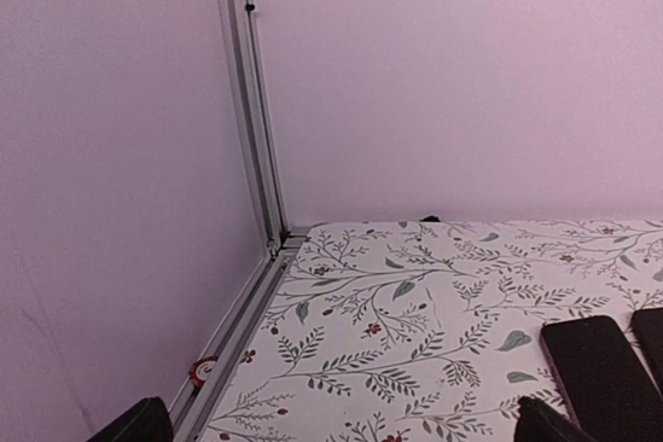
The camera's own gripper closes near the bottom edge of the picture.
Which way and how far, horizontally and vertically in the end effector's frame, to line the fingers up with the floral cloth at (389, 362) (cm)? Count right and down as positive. +3.7, +14.0
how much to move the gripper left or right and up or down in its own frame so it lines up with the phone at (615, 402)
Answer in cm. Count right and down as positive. +18.5, +11.7
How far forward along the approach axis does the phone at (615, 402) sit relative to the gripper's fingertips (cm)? 8.0
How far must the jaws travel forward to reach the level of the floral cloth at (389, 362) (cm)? 16.1
